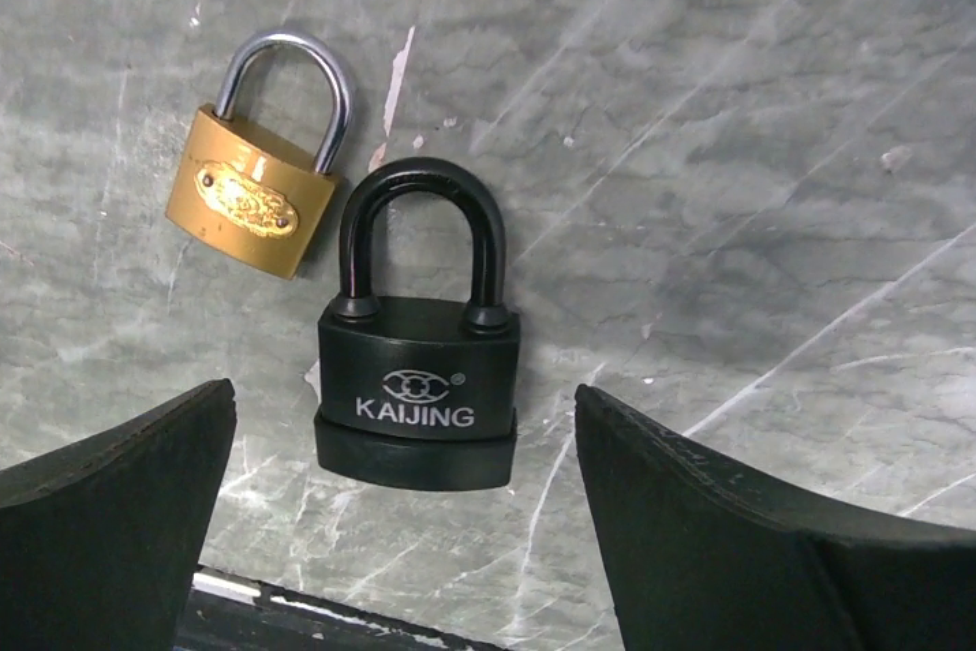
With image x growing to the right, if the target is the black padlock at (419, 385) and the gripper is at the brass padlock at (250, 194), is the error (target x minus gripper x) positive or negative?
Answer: positive
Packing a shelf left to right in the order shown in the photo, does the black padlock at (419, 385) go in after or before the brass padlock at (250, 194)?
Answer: after
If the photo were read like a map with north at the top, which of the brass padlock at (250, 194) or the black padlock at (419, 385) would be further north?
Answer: the brass padlock
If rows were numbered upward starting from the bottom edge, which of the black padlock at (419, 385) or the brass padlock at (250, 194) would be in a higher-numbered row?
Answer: the brass padlock
